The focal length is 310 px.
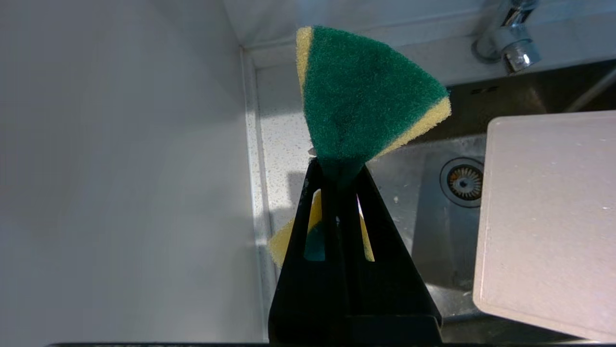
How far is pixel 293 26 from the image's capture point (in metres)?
0.521

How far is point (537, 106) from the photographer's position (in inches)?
25.74

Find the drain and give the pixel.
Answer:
[463, 182]

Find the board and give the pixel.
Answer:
[548, 217]

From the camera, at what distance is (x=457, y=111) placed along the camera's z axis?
0.638m

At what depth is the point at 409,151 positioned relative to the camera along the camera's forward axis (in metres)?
0.730

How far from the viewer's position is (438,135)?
71.1 cm

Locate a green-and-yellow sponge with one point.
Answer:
(365, 97)

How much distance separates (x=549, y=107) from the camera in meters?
0.662
